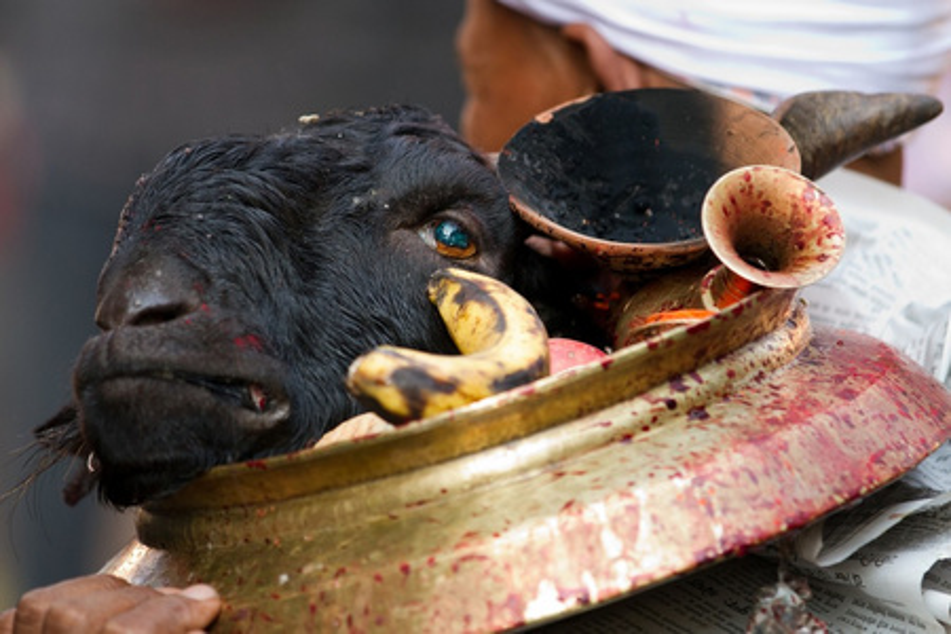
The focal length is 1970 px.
depth reading for the bruised banana located at [465, 375] ... 0.90 m
